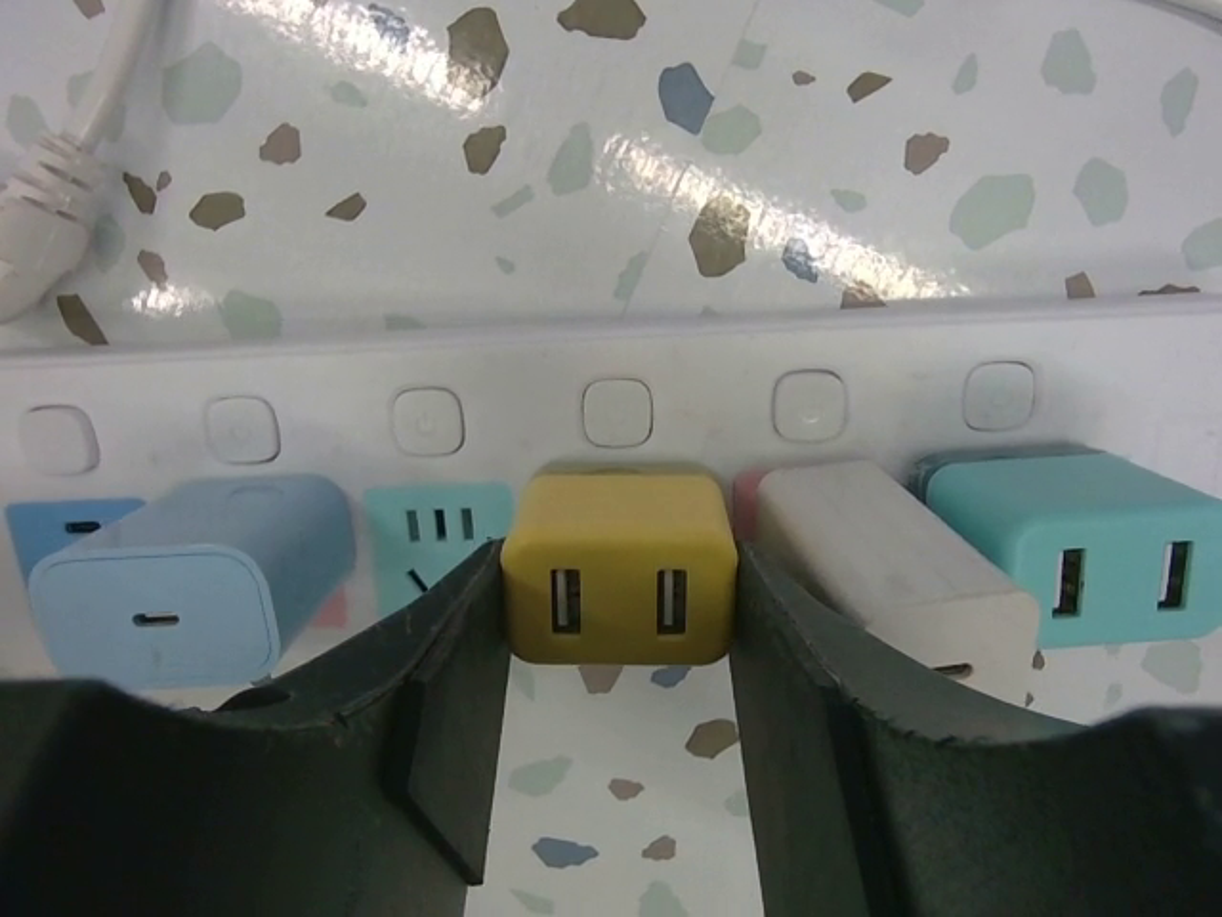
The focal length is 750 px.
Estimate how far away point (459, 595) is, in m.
0.110
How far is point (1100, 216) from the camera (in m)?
0.180
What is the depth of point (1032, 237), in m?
0.182
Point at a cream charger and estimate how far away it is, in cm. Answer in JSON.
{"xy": [886, 574], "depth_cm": 12.3}
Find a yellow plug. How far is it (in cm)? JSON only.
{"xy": [615, 516], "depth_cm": 13.5}
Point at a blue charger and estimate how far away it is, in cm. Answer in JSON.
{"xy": [180, 585], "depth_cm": 13.0}
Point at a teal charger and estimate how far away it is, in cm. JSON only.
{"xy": [1081, 545], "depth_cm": 12.5}
